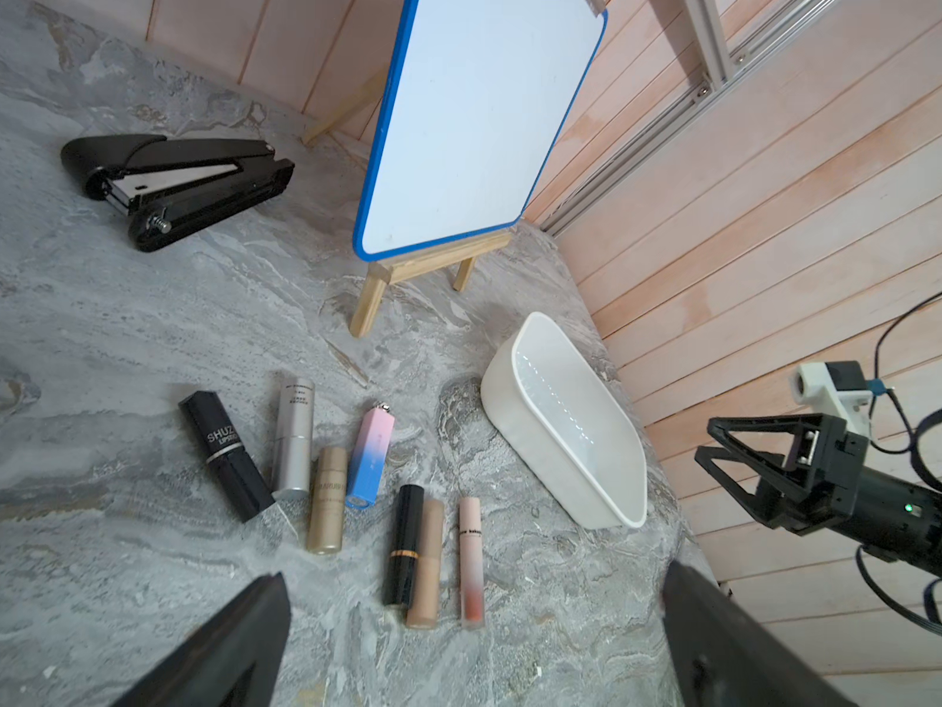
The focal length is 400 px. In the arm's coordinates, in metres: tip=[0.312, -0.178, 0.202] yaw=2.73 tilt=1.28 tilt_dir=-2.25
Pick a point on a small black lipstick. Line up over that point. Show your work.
Small black lipstick: at (227, 458)
Going straight down, the gripper lands at: (233, 658)
Offset right in the picture ≈ -0.040 m
Offset up in the picture ≈ 0.085 m
Picture right, in the arm's axes = (cos(yaw), sin(yaw)) = (cos(2.73), sin(2.73)) = (-0.916, 0.400)
Picture up, in the arm's axes = (-sin(yaw), cos(yaw)) = (-0.400, -0.916)
Move = offset right × picture right + offset up × picture up = -0.040 × (-0.916, 0.400) + 0.085 × (-0.400, -0.916) = (0.003, -0.094) m
New position = tip + move = (0.312, -0.178) + (0.003, -0.094) = (0.315, -0.272) m
Length of the move = √(0.003² + (-0.094)²) = 0.094 m
Lined up before the move (within 0.02 m)? 0.094 ≥ 0.02, so no
